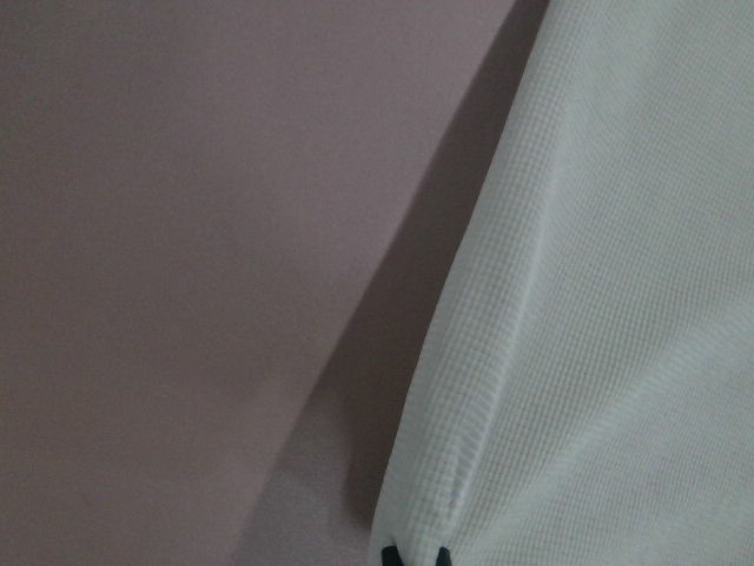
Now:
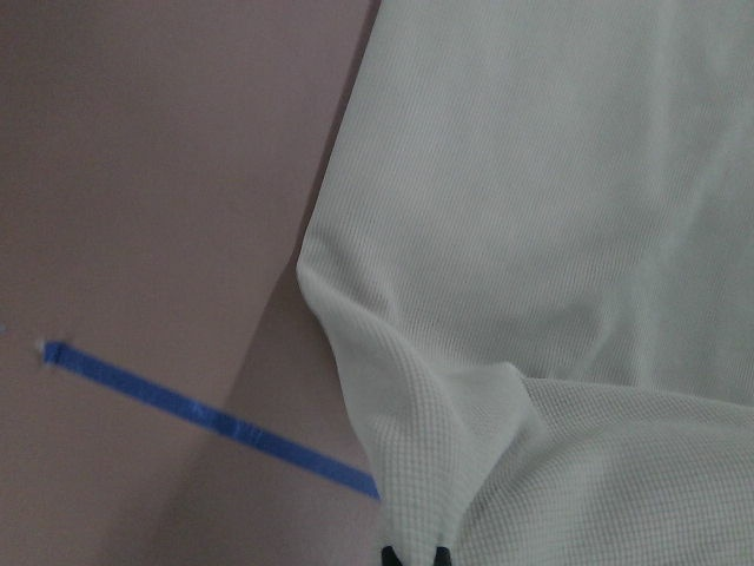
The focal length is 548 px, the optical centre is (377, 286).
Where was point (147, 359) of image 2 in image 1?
out of view
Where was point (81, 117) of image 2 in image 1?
out of view
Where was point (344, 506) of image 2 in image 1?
out of view
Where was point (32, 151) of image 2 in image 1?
out of view
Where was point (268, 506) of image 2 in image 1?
out of view
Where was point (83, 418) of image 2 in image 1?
out of view
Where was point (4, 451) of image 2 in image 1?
out of view
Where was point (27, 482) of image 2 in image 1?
out of view
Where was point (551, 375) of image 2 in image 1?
out of view
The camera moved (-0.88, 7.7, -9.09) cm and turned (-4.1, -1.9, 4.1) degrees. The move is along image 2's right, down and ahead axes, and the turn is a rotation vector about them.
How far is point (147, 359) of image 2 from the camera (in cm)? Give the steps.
Match in image 1: out of view, so can't triangulate
Depth by eye: about 25.2 cm
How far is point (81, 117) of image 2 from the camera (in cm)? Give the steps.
Match in image 1: out of view, so can't triangulate
Depth by eye: about 24.3 cm
